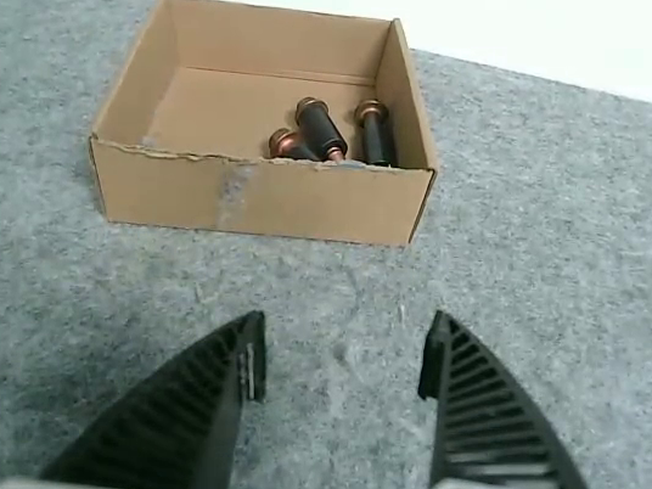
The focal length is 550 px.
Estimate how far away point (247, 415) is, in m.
0.203
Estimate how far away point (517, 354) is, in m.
0.236
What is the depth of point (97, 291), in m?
0.235
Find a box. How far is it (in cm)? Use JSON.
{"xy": [215, 74], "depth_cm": 36.5}
